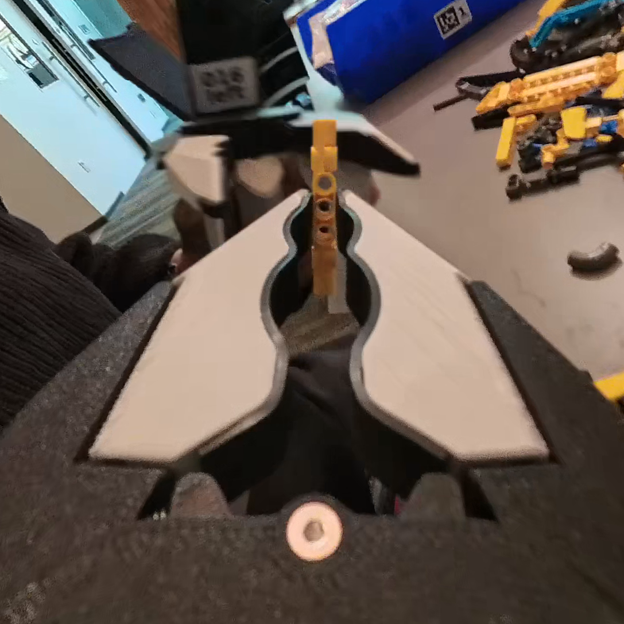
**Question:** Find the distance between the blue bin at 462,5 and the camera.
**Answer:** 46.1 centimeters

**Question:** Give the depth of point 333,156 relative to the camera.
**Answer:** 13.1 centimeters

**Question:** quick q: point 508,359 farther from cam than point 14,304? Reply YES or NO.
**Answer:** NO

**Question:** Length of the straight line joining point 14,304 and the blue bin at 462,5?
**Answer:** 51.2 centimeters

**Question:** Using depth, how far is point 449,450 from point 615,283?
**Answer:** 18.4 centimeters

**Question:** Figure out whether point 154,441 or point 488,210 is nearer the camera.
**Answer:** point 154,441

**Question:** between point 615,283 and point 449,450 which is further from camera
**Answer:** point 615,283

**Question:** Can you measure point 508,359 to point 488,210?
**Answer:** 23.2 centimeters

